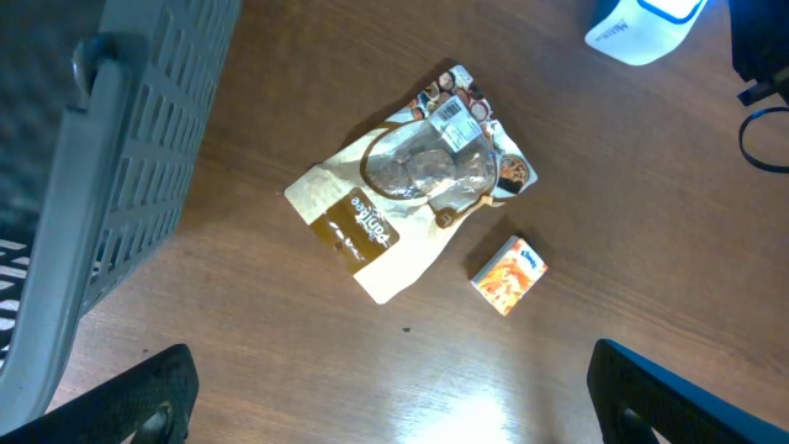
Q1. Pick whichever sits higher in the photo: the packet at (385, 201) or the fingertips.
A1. the packet at (385, 201)

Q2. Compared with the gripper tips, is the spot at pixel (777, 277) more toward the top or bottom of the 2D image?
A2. top

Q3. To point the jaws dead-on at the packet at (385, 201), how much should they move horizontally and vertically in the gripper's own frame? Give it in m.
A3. left: 0.012m and down: 0.088m

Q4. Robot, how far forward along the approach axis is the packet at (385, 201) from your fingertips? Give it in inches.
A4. 12.0in

